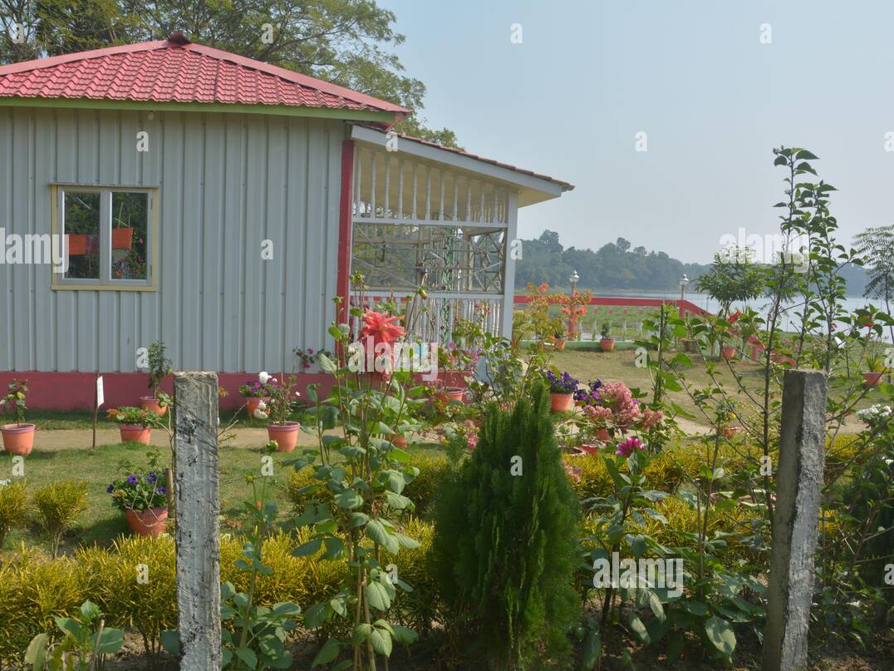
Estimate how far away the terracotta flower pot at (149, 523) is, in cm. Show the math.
Edge pixels: (125, 516), (168, 516)
Real size ≈ 29.5 cm
Size in pixels = 168 - 125 = 43 px
Focal length ≈ 870 px
Depth = focal length × real size / size in pixels = 870 × 29.5 / 43 = 596.9 cm
